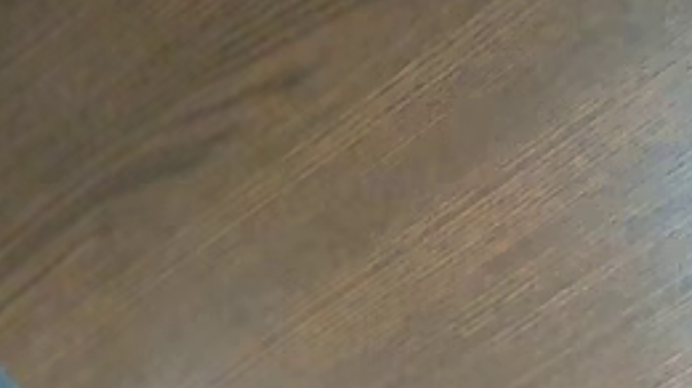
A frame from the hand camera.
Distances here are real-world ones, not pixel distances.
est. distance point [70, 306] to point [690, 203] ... 24.6 centimetres
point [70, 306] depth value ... 35.9 centimetres
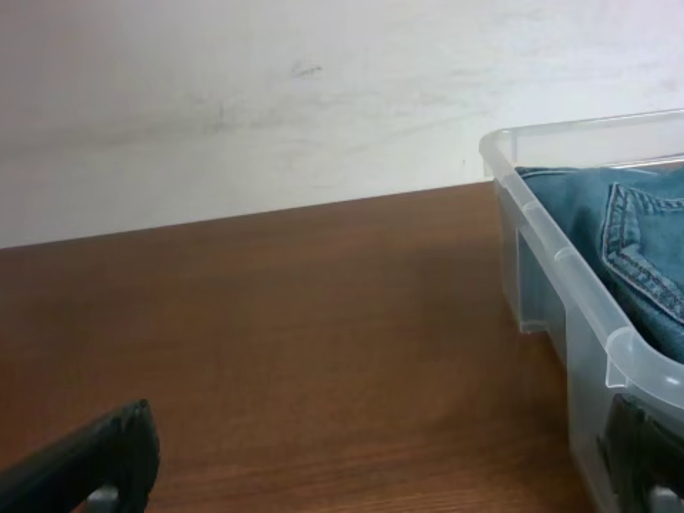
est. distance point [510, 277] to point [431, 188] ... 27.8 centimetres
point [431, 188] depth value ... 62.5 centimetres
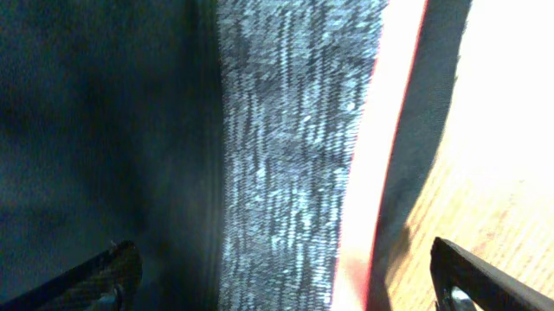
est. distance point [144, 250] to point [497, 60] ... 15.3 centimetres
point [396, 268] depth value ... 11.5 centimetres
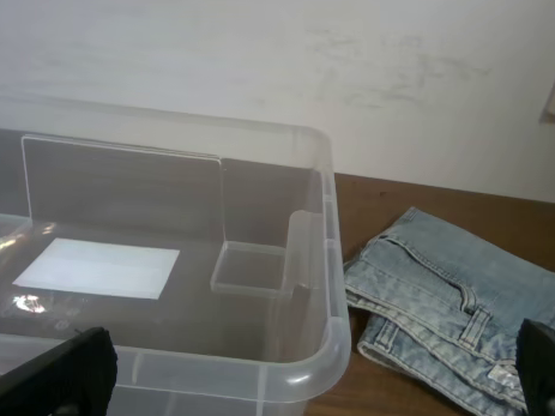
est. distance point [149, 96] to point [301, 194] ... 35.4 centimetres
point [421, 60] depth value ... 54.0 centimetres
